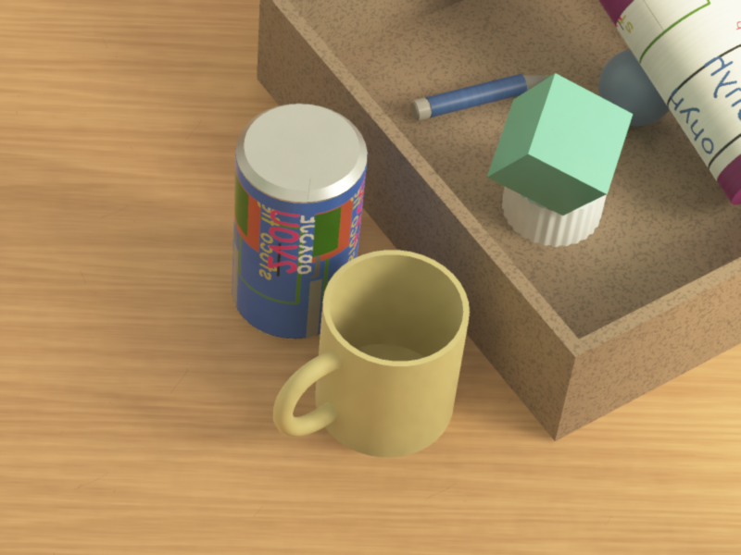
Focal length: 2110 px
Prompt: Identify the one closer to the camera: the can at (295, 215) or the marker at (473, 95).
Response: Comparing how far the can at (295, 215) and the marker at (473, 95) are from the camera, the nearer is the can.

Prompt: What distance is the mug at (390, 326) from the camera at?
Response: The camera's distance to the mug at (390, 326) comes out to 111.7 centimeters.

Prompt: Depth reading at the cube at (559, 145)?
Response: The distance between the lens and the cube at (559, 145) is 110.7 centimeters.

